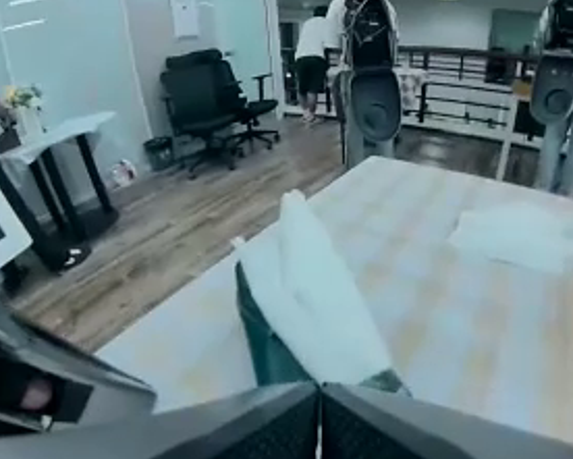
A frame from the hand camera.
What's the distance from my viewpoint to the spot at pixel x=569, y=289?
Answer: 0.29 meters.
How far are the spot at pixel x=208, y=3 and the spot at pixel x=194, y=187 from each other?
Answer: 2.23 meters.
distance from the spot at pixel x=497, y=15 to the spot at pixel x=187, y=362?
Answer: 5.07 meters.
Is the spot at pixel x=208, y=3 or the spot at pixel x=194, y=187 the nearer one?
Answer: The spot at pixel x=194, y=187.
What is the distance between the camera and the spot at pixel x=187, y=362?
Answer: 0.28 meters.
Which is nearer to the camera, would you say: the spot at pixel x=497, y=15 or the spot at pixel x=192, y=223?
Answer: The spot at pixel x=192, y=223.
